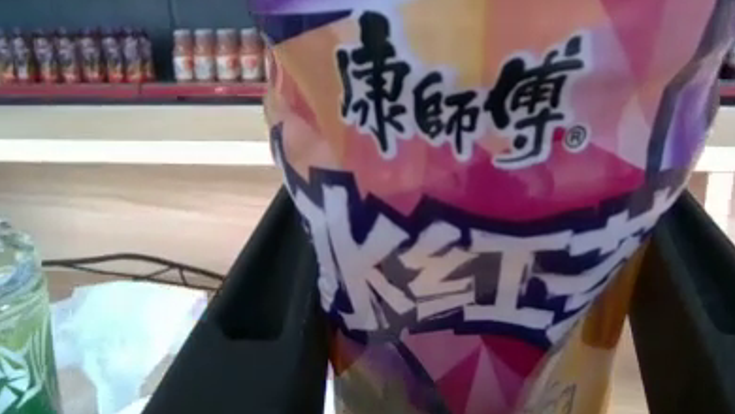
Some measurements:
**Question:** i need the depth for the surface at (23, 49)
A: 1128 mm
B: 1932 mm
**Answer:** B

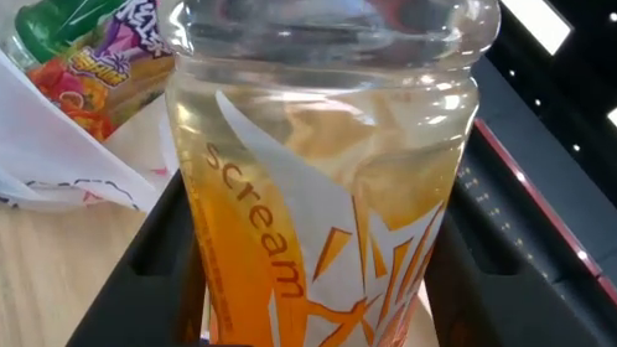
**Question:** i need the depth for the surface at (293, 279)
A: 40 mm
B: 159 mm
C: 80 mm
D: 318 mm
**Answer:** C

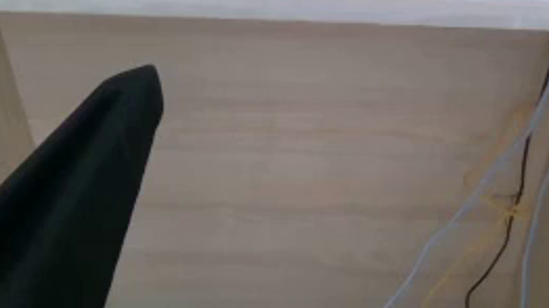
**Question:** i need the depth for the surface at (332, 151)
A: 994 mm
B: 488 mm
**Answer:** A

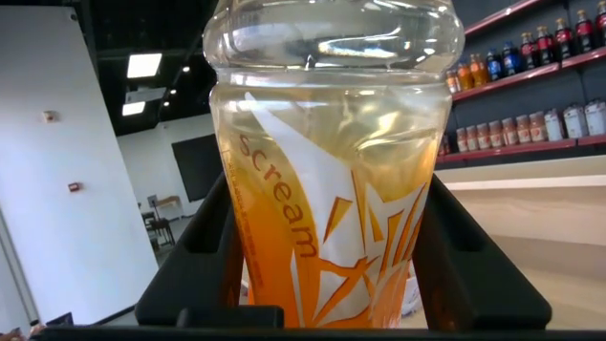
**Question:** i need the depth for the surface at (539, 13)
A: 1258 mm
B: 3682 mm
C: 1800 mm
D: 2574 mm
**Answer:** C

